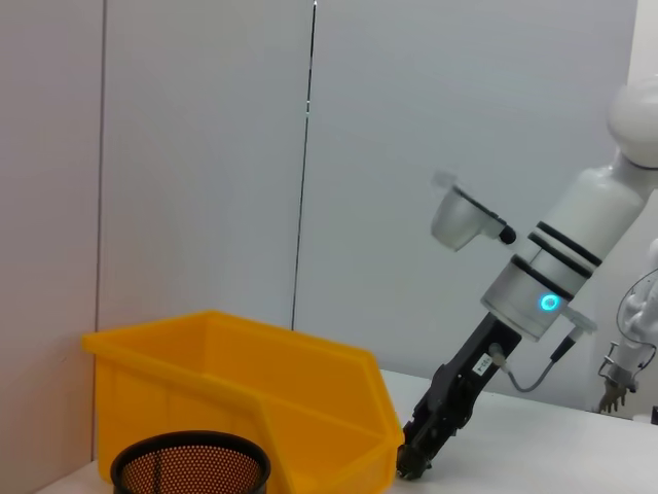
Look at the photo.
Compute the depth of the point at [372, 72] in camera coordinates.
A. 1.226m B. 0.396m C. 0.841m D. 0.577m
C
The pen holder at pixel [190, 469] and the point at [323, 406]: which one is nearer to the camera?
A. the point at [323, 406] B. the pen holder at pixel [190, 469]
B
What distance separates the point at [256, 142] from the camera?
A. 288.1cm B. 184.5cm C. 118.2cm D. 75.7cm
D
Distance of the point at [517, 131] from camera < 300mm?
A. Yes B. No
B
